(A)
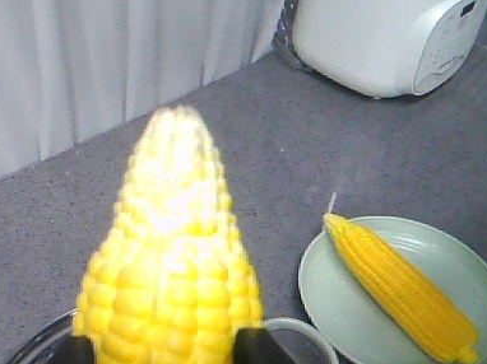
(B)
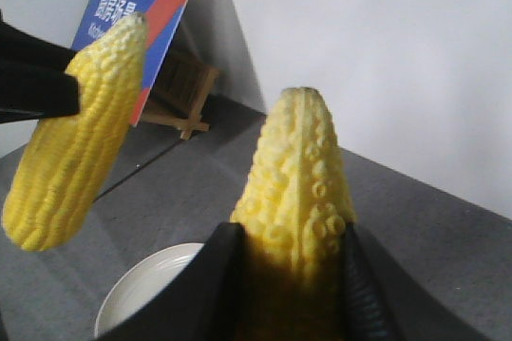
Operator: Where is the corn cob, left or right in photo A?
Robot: Right
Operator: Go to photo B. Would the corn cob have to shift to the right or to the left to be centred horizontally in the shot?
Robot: Right
